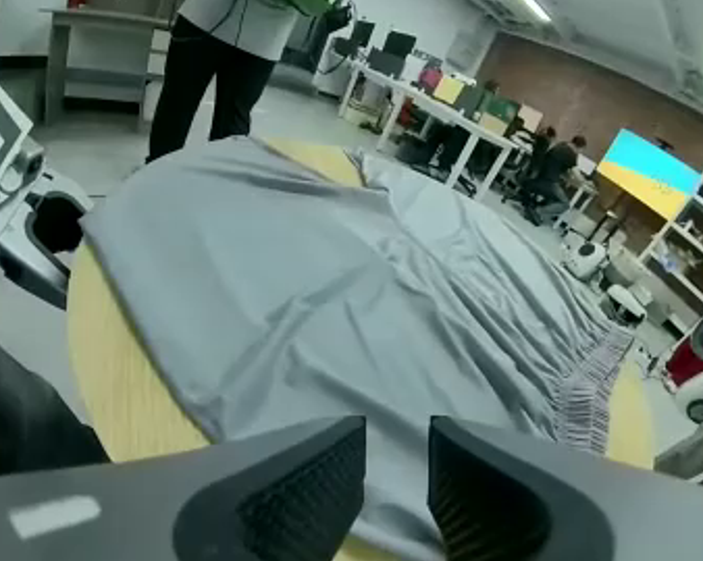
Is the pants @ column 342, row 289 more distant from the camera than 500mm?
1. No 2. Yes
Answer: 1
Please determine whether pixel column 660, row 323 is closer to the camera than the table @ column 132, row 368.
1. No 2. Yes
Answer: 1
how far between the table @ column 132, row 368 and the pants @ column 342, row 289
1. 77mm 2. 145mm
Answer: 2
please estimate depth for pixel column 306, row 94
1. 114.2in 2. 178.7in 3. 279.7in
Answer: 2
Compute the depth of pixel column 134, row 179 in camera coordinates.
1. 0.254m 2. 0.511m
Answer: 1
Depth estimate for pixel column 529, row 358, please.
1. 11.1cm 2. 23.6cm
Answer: 2
